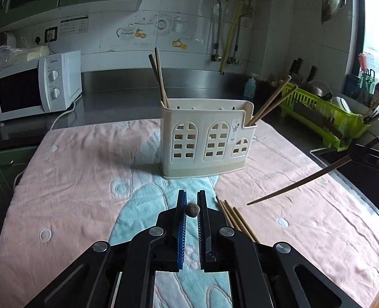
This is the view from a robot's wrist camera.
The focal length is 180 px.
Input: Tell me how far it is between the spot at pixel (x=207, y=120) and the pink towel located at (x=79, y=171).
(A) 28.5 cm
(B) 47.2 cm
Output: (A) 28.5 cm
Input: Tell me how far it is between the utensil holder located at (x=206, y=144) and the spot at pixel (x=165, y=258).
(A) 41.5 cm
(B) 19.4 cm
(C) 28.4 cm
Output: (C) 28.4 cm
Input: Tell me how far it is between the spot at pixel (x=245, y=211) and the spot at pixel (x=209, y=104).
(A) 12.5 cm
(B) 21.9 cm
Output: (B) 21.9 cm
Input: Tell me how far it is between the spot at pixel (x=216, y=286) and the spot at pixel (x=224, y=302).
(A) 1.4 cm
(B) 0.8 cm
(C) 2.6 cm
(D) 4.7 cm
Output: (C) 2.6 cm
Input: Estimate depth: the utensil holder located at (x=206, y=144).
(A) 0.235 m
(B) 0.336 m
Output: (B) 0.336 m
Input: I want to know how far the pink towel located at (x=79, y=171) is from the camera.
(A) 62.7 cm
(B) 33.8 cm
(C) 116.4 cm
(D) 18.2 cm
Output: (B) 33.8 cm
